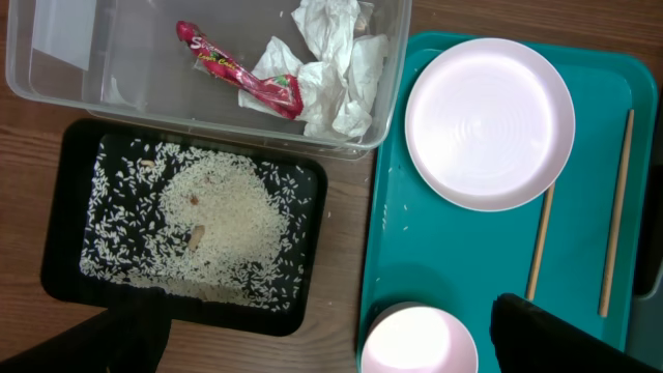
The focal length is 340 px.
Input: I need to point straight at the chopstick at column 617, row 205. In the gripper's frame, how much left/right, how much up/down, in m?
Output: right: 0.330, down: 0.116
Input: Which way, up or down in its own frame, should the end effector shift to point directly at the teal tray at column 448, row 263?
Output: down
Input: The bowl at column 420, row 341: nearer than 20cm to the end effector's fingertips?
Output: no
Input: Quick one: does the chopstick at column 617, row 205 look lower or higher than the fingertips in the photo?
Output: higher
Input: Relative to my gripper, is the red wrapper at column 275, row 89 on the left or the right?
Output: left
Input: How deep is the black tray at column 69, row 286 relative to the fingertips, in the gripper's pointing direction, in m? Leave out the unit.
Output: 0.212
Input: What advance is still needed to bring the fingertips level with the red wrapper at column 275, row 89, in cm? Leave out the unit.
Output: 28.1
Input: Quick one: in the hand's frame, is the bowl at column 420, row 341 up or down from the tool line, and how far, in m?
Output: down: 0.248
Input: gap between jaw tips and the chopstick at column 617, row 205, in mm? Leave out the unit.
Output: 440
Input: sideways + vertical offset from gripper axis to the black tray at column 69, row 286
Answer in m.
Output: left: 0.292, down: 0.189
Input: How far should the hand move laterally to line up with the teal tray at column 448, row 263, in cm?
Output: right: 13.2
